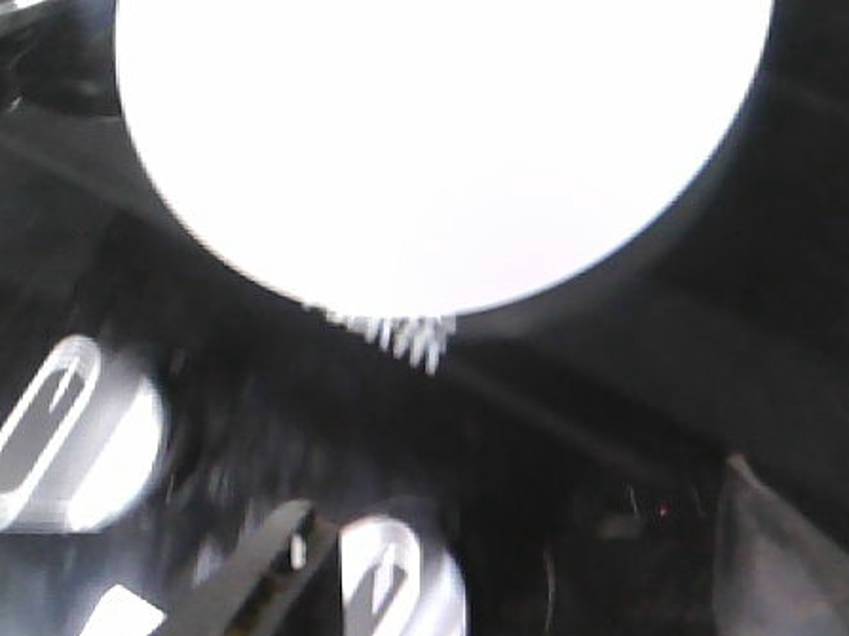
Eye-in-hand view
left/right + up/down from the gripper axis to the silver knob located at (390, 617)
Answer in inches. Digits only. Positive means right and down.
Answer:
-1.1, 2.5
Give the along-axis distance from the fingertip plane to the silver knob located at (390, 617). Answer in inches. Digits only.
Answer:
2.8
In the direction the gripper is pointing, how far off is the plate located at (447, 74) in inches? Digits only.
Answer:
6.9
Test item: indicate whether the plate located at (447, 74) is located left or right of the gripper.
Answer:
left
